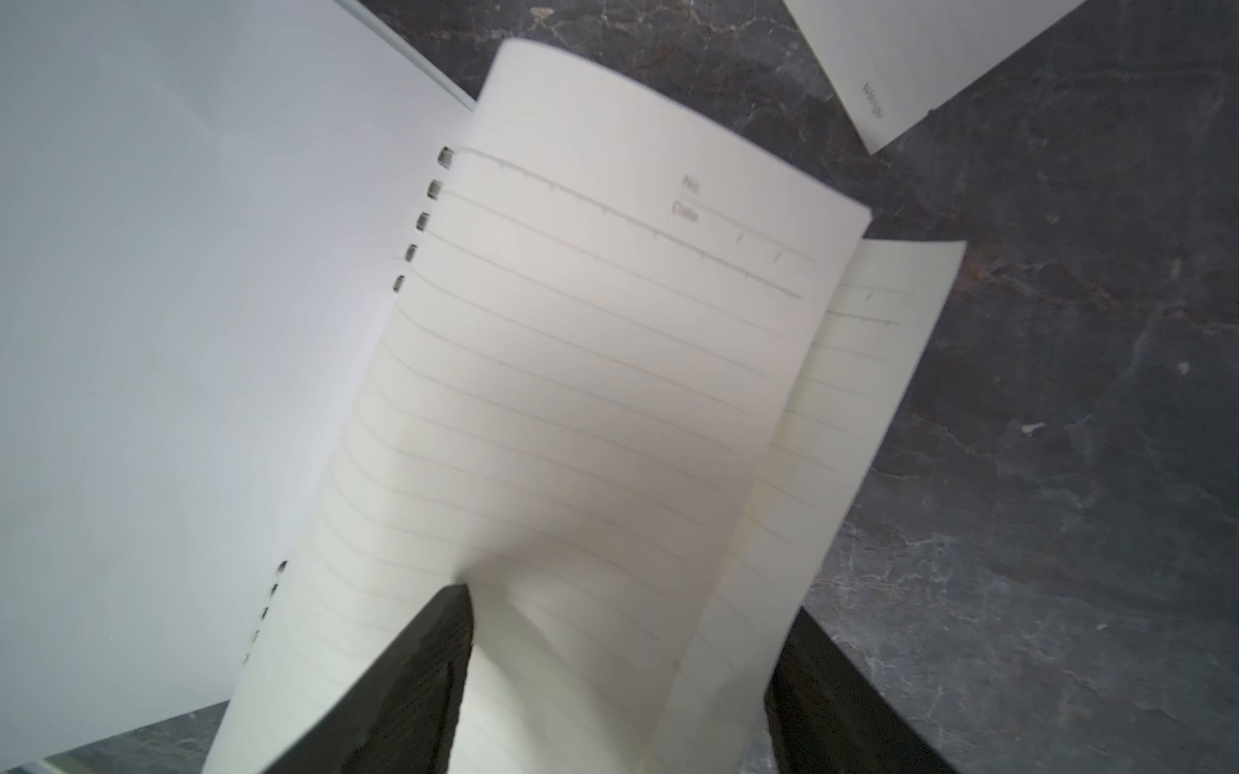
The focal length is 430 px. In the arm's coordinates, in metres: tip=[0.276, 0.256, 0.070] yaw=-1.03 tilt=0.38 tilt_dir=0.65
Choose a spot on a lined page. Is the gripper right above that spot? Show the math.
Lined page: at (626, 269)
Where the gripper would land: (620, 514)
Error right in the picture ≈ 0.003 m
Error up in the picture ≈ 0.071 m
Picture right, in the arm's axes = (cos(yaw), sin(yaw)) = (cos(-1.03), sin(-1.03)) = (0.515, -0.857)
Picture up, in the arm's axes = (-sin(yaw), cos(yaw)) = (0.857, 0.515)
Move = error right * picture right + error up * picture up = 0.003 * (0.515, -0.857) + 0.071 * (0.857, 0.515) = (0.062, 0.034) m
New position = tip + move = (0.276, 0.256) + (0.062, 0.034) = (0.338, 0.290) m
Length of the move = sqrt(0.062^2 + 0.034^2) = 0.071 m
Lined up (within 0.02 m)? 0.071 >= 0.02, so no
